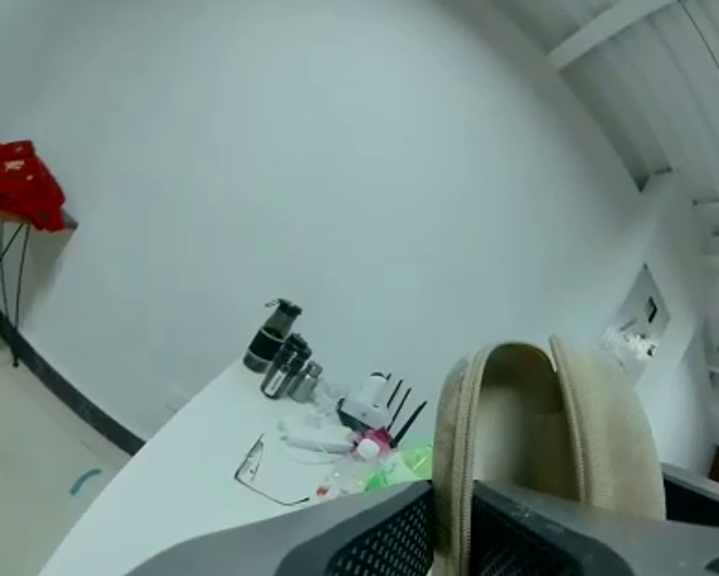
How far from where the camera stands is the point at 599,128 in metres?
1.15

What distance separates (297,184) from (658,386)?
2191 millimetres

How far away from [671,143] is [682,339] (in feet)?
4.07

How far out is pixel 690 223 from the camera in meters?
0.99

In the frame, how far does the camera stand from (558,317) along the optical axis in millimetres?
1123

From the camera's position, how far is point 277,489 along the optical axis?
0.47 meters

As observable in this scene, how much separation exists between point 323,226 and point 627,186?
5.522 ft

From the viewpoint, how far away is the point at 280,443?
0.63m

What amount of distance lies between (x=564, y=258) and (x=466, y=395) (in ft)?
4.60

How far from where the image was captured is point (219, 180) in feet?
3.41

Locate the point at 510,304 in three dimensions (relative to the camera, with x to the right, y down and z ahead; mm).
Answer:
(658, 55, 1116)

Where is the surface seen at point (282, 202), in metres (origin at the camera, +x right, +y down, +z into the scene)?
(-0.283, -0.310, 1.060)

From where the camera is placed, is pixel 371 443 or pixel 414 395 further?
pixel 414 395

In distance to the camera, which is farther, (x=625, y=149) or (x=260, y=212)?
(x=625, y=149)

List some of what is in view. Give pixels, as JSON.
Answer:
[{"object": "domed shell", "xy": [603, 430]}]

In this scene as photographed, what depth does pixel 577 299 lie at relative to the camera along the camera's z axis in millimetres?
1129

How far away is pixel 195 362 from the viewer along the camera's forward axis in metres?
1.06

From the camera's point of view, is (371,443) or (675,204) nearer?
(371,443)
